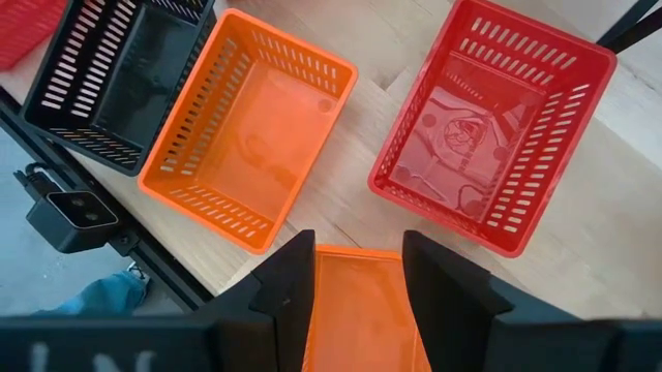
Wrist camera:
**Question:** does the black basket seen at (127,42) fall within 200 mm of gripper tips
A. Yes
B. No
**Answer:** B

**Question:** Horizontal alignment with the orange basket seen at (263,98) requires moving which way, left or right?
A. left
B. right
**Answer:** A

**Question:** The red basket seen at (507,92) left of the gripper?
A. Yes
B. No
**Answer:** B

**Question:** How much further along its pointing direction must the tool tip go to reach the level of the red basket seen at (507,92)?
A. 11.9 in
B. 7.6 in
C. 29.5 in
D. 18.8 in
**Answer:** B

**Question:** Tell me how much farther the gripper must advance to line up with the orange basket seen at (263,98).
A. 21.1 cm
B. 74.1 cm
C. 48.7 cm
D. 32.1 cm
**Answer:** A

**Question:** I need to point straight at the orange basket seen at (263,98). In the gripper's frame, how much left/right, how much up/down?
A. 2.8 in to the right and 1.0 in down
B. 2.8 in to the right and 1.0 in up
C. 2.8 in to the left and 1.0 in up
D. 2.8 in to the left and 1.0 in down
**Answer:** C

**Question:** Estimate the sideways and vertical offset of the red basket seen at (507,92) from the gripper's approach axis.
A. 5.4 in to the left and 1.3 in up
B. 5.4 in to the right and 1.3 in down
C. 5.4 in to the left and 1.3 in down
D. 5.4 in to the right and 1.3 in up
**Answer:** D

